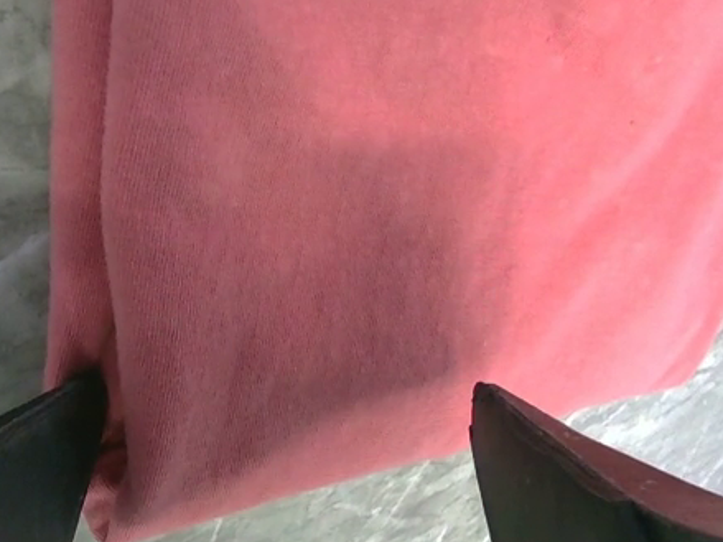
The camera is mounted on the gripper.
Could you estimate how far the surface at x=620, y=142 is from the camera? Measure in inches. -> About 8.0 in.
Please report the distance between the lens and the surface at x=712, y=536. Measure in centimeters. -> The camera is 6.5 cm from the surface at x=712, y=536.
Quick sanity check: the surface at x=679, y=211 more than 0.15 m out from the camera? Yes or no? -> Yes
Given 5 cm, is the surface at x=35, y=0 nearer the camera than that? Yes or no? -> No
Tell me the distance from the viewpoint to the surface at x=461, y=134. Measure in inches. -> Its depth is about 6.6 in.
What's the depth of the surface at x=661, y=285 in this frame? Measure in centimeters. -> 24.4 cm or so.
